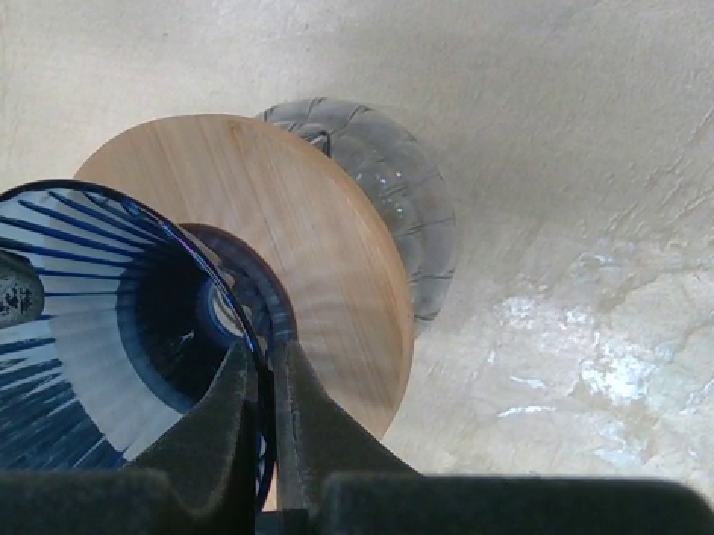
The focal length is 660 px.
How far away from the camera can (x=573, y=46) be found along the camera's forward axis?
0.782ft

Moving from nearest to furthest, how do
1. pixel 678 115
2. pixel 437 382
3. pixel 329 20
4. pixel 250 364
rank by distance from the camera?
pixel 250 364, pixel 678 115, pixel 329 20, pixel 437 382

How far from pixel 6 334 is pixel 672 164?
21.7cm

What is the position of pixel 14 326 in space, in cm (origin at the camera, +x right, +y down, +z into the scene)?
(-8.8, 1.5, 15.9)

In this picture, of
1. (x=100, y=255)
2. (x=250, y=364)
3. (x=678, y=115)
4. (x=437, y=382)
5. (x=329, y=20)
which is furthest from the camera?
(x=437, y=382)

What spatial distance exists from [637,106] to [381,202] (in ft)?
0.315

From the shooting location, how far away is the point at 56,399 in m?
0.169

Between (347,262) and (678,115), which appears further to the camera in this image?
(678,115)

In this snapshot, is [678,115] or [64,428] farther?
[678,115]

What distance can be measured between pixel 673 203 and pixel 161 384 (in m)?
0.182

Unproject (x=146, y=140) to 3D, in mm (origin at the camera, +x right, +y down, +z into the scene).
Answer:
(-59, -35, 178)

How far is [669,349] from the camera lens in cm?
25.1

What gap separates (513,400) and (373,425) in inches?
4.57

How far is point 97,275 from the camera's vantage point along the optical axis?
0.169m

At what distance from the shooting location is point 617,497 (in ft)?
0.113

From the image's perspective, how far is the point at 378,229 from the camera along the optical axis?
0.542ft

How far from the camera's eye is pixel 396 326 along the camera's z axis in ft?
0.548

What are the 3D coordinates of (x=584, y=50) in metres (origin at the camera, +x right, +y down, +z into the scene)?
(0.077, -0.074, 0.238)

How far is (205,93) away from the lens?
28.8 cm

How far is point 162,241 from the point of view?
175 mm

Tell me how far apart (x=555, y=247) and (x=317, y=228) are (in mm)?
121

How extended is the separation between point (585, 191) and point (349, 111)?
94mm

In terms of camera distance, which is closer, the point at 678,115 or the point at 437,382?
the point at 678,115
